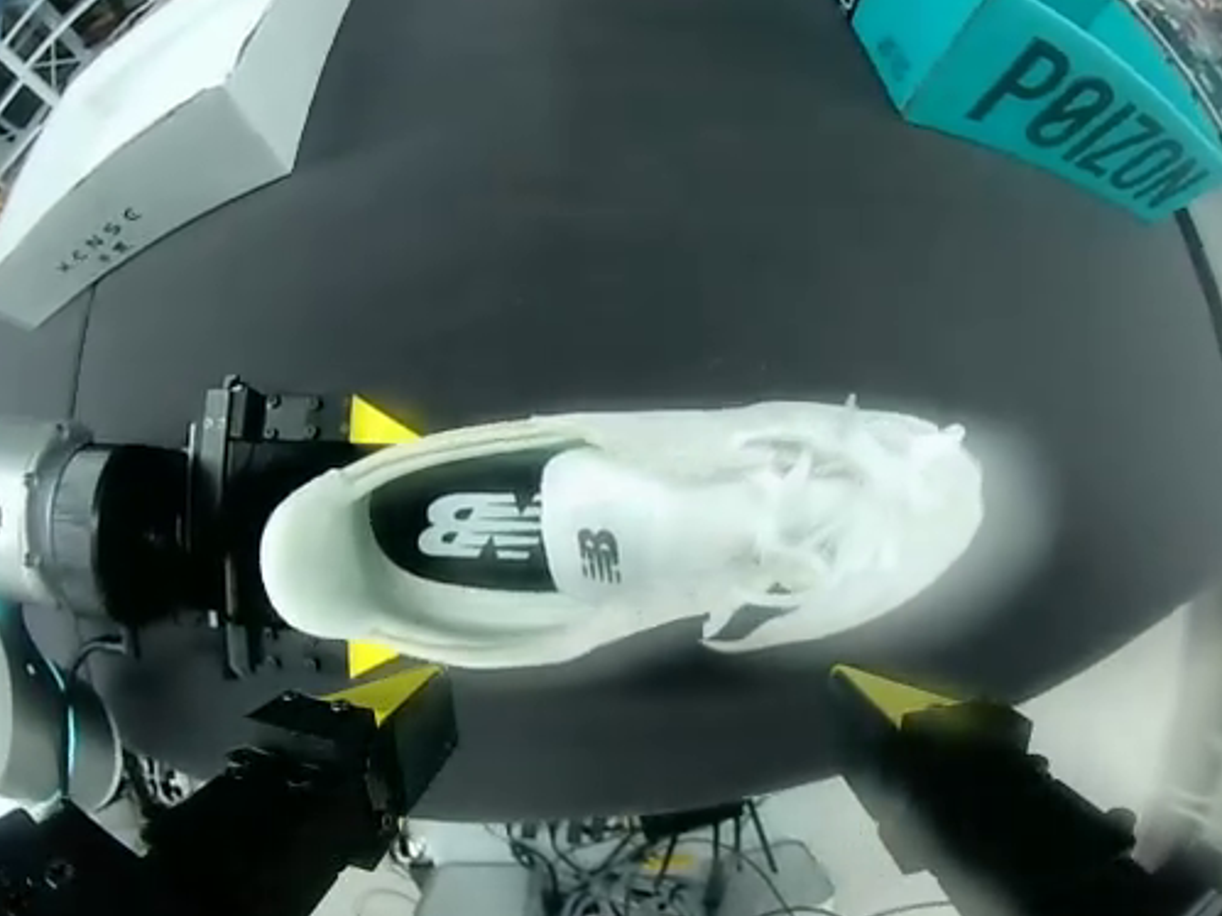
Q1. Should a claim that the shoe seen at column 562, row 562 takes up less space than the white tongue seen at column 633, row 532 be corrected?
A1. yes

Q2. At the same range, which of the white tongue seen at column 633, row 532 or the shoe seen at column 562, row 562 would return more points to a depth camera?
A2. the shoe

